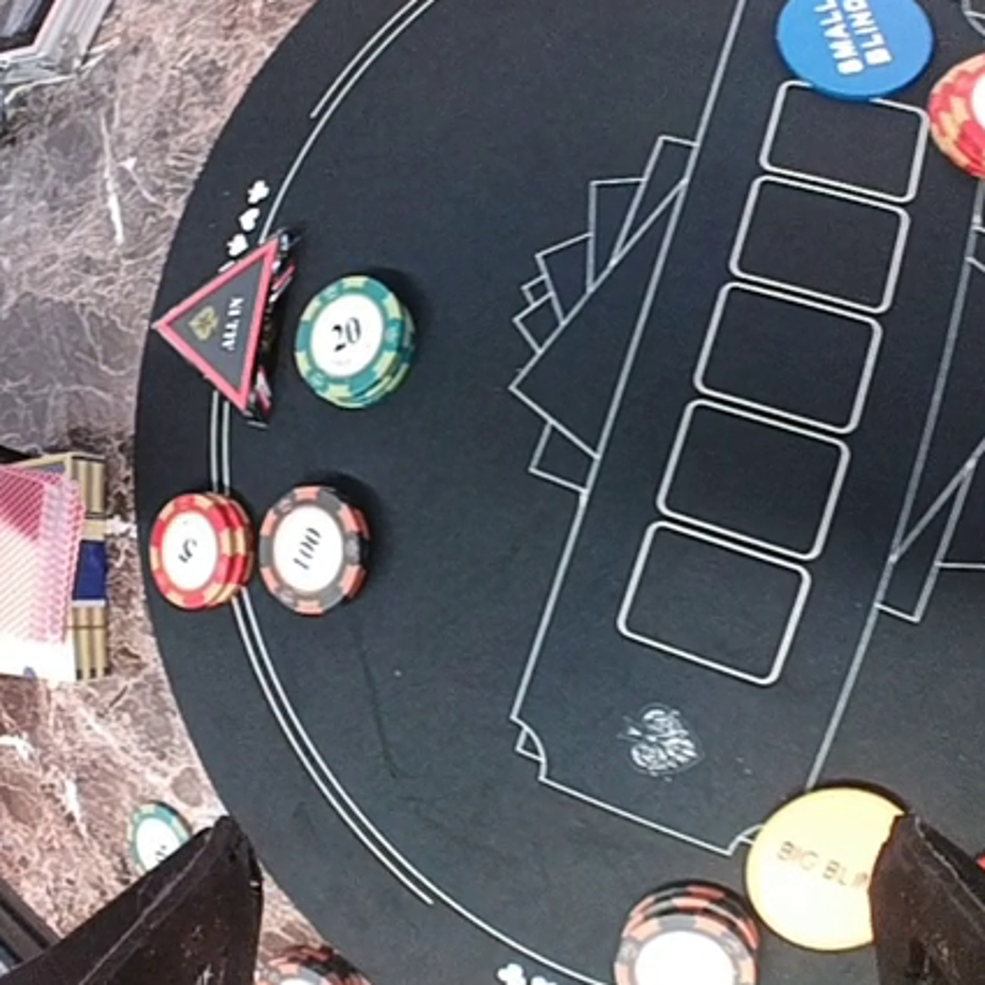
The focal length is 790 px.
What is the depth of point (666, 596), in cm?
21.6
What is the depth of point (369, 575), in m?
0.244
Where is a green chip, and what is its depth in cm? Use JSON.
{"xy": [355, 339], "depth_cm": 24.2}
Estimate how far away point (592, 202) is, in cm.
23.4
